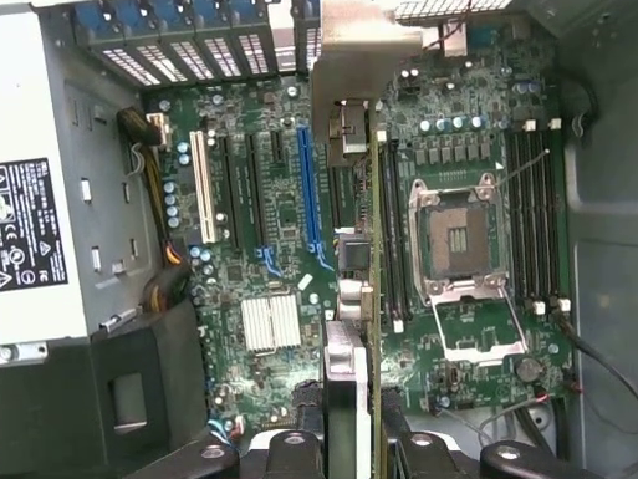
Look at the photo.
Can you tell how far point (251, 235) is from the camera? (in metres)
I'd say 0.392 m.
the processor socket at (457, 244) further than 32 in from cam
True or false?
False
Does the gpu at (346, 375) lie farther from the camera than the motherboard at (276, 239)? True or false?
False
